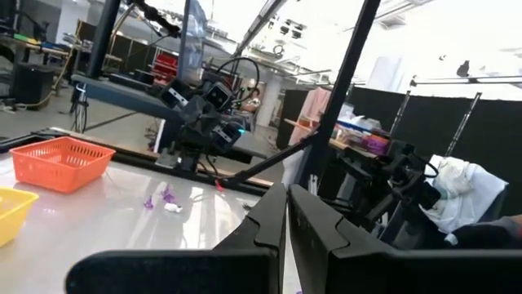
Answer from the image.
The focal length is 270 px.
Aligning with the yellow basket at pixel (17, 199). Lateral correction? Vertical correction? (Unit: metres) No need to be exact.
0.33 m to the left, 0.12 m down
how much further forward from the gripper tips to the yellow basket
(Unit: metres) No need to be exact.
~0.20 m
